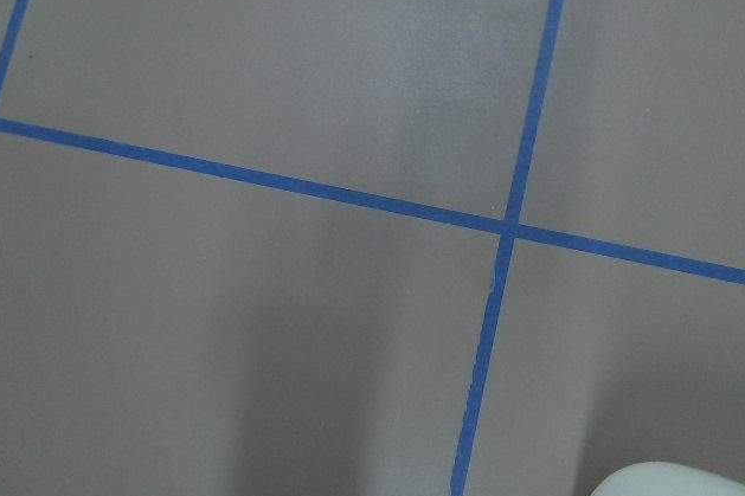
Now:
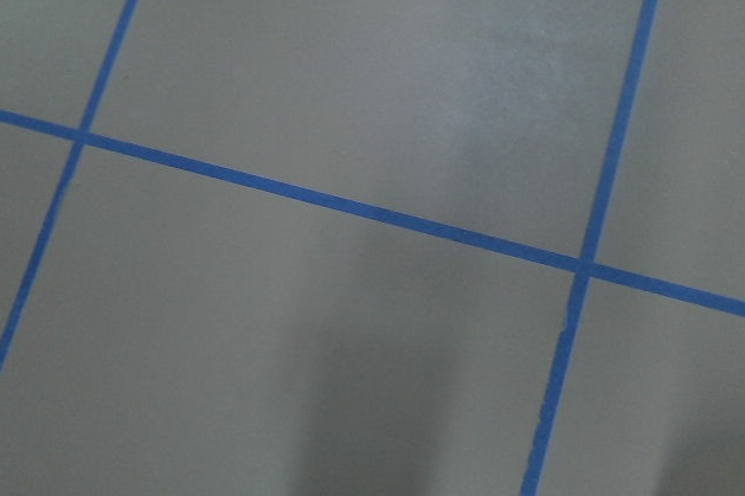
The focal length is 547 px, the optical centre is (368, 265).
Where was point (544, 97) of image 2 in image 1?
[463, 61]
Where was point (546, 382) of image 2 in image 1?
[477, 344]
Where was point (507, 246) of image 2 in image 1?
[434, 213]
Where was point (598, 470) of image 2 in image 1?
[530, 424]
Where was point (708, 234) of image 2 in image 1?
[625, 191]
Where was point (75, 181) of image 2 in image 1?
out of view
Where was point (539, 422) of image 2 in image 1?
[472, 382]
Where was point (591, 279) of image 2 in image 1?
[516, 240]
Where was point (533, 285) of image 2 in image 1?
[461, 250]
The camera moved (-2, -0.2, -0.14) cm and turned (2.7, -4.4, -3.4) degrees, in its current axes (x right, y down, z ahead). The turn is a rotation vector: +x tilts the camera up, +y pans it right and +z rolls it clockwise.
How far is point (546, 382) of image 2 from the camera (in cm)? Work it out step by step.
Match in image 1: (477, 344)
Lens distortion: small
With the camera's turn undone = (477, 344) rotated by (-2.7, 4.4, 3.4) degrees = (517, 380)
Shift in x = 517 - 546 = -29 px
Pixels from centre = 517 - 368 = 149 px
Depth = (focal length * move right - pixels from centre * move ahead) / shift = (547 * (-2) - 149 * (-0.14)) / (-29) = (-1094 - (-20.86)) / (-29) = -1073.14 / (-29) = 37.0 cm
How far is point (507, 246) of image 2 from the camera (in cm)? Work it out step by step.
Match in image 1: (434, 213)
Lens distortion: small
With the camera's turn undone = (434, 213) rotated by (-2.7, 4.4, 3.4) degrees = (479, 244)
Shift in x = 479 - 507 = -28 px
Pixels from centre = 479 - 368 = 111 px
Depth = (focal length * move right - pixels from centre * move ahead) / shift = (547 * (-2) - 111 * (-0.14)) / (-28) = (-1094 - (-15.54)) / (-28) = -1078.46 / (-28) = 38.5 cm
